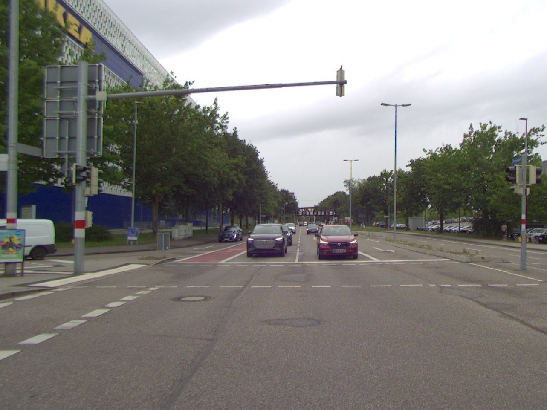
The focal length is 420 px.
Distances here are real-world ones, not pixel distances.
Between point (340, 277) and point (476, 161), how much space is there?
39607mm

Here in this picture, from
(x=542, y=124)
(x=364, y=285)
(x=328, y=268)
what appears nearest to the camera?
(x=364, y=285)

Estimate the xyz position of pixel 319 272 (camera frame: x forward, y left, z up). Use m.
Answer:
(12.37, -1.40, -1.92)

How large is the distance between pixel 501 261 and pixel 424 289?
724 centimetres

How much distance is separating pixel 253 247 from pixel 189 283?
9950 millimetres

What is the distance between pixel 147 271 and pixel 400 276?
7274mm

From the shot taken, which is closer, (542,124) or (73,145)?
(73,145)

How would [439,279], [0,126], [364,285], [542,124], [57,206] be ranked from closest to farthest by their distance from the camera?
1. [364,285]
2. [439,279]
3. [0,126]
4. [542,124]
5. [57,206]

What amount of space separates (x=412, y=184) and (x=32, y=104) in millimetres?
48992

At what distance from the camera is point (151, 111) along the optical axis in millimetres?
34184

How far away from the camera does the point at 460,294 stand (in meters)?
8.11

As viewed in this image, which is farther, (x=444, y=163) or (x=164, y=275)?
(x=444, y=163)

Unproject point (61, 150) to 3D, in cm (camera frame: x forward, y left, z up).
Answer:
(1394, 665, 165)

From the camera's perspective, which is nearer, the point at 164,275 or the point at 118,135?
the point at 164,275

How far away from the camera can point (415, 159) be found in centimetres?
5547

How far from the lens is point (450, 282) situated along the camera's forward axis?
968cm

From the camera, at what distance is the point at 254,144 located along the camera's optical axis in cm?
7571

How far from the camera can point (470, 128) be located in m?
45.2

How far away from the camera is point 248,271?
12.4 meters

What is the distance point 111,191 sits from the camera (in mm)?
61351

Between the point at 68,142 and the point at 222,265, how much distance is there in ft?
20.0

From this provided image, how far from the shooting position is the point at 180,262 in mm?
15706

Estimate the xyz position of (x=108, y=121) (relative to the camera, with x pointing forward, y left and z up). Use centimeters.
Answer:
(3290, 1224, 601)
